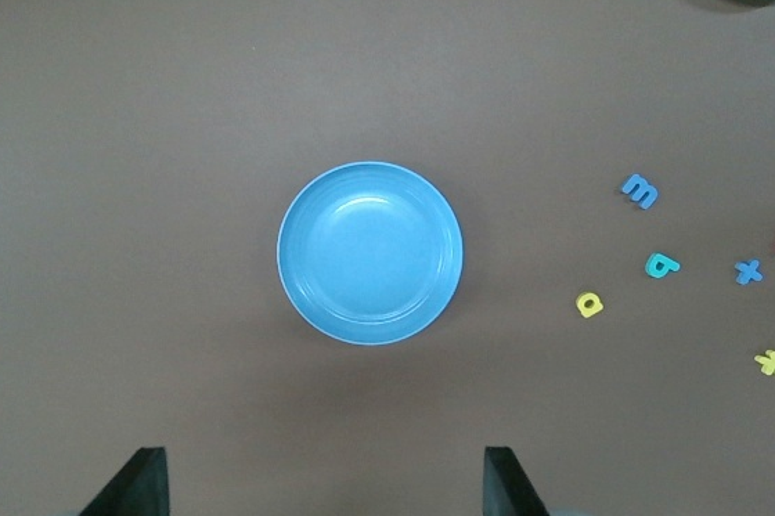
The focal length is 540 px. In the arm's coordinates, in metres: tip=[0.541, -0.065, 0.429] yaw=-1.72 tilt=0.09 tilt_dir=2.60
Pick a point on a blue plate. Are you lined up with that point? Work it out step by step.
Blue plate: pixel (371, 237)
Spot straight below the gripper: (365, 246)
Offset right in the picture ≈ 0.007 m
Offset up in the picture ≈ 0.009 m
Picture right, in the arm's axes = (cos(yaw), sin(yaw)) = (cos(-1.72), sin(-1.72)) = (-0.149, -0.989)
Picture up, in the arm's axes = (-sin(yaw), cos(yaw)) = (0.989, -0.149)
Move = offset right × picture right + offset up × picture up = 0.007 × (-0.149, -0.989) + 0.009 × (0.989, -0.149) = (0.008, -0.008) m
Target = tip + move = (0.541, -0.065) + (0.008, -0.008) = (0.549, -0.073) m
Length of the move = √(0.008² + (-0.008)²) = 0.011 m
Lined up (within 0.02 m)? 0.011 < 0.02, so yes
